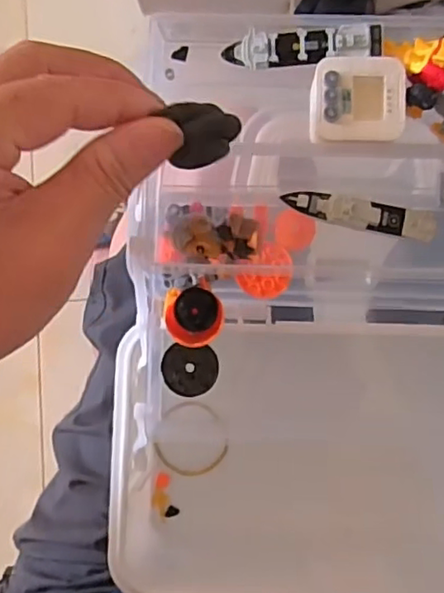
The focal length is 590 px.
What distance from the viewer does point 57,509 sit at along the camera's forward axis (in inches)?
16.97

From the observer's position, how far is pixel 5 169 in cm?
20.2

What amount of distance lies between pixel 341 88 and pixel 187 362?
0.163 metres

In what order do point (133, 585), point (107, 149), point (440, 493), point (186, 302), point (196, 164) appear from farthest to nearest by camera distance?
point (440, 493) → point (133, 585) → point (186, 302) → point (196, 164) → point (107, 149)

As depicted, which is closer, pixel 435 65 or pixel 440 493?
pixel 435 65

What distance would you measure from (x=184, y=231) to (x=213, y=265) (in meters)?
0.048

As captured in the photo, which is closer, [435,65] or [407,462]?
[435,65]

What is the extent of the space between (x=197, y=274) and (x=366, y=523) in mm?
280

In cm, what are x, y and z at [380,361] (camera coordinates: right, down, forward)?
(13.1, 5.3, 48.8)

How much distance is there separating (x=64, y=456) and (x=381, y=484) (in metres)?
0.247

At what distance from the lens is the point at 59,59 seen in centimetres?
22.6

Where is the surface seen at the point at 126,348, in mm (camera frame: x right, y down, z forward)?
(-53, 29, 333)

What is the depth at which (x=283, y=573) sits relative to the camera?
0.504 metres

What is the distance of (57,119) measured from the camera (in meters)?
0.207

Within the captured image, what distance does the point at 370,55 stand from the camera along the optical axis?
273 millimetres

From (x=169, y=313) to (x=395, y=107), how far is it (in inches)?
6.00

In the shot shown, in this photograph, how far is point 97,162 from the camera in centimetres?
21.6

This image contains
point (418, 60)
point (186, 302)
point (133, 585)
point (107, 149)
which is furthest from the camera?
point (133, 585)

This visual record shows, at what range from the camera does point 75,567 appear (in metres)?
0.413

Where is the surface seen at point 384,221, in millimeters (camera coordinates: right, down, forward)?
(79, -37, 284)

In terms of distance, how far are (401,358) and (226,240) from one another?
0.254 metres

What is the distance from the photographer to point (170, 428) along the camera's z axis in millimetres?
402
